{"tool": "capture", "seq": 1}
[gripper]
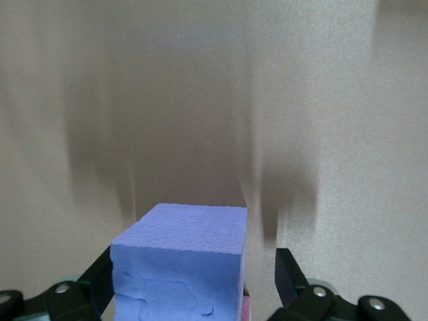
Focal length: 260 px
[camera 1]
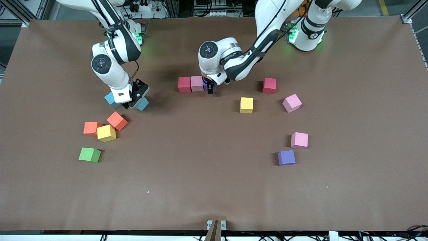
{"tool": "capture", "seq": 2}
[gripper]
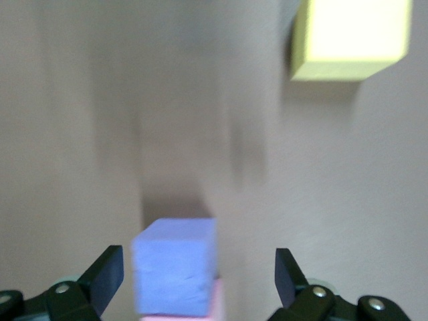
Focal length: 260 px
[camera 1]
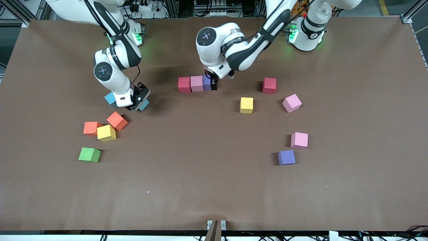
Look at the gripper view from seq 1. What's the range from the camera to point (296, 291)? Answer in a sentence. In camera coordinates, point (296, 291) has a depth of 112 millimeters.
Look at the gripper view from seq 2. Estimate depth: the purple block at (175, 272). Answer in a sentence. The distance between the lens and the purple block at (175, 272) is 190 millimeters.
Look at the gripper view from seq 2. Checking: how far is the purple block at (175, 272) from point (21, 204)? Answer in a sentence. Taking depth into account, the purple block at (175, 272) and point (21, 204) are 203 millimeters apart.
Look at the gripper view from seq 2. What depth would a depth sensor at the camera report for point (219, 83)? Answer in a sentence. The range from the camera to point (219, 83) is 243 millimeters.
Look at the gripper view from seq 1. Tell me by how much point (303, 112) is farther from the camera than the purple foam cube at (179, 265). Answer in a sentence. The extra depth of point (303, 112) over the purple foam cube at (179, 265) is 37 millimeters.
